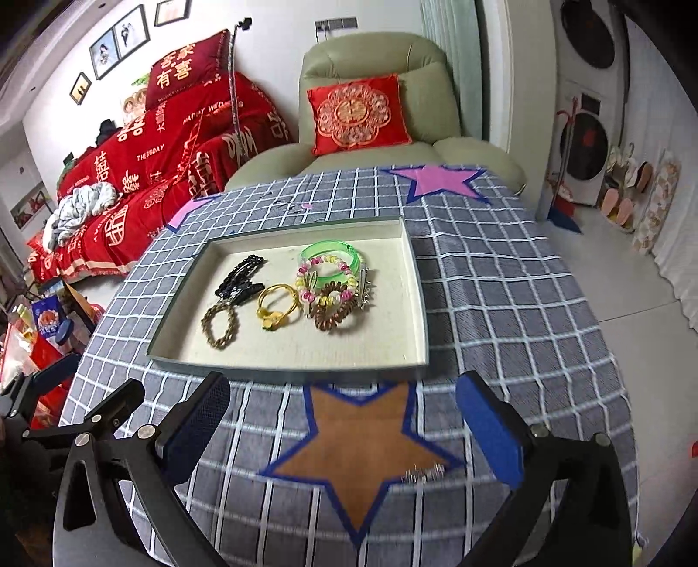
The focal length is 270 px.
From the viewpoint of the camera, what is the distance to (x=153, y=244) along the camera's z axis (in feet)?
1.603

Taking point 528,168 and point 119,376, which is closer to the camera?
point 119,376

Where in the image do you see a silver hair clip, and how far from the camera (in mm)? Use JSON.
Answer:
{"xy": [364, 287], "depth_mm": 294}

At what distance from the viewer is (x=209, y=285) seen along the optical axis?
13.92 inches

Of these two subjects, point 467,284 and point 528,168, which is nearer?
point 467,284

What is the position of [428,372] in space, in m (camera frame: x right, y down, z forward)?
(0.078, 0.067, 0.227)

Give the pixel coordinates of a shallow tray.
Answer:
(287, 364)

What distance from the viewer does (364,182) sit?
498mm

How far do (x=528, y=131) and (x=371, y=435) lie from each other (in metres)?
1.361

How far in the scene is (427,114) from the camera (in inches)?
37.59

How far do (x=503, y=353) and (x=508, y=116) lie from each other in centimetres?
119.2

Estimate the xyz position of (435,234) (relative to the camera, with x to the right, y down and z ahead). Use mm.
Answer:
(130, -88, 350)

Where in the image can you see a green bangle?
[354,259]

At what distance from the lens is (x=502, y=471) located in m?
0.061

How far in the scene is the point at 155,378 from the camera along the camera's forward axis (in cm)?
26.0

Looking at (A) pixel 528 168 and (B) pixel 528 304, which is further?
(A) pixel 528 168

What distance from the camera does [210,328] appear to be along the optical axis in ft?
0.973

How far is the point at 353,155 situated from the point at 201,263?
0.795 m

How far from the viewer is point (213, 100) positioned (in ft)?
3.834

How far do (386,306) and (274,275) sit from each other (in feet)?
0.498

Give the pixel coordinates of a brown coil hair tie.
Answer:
[332, 311]
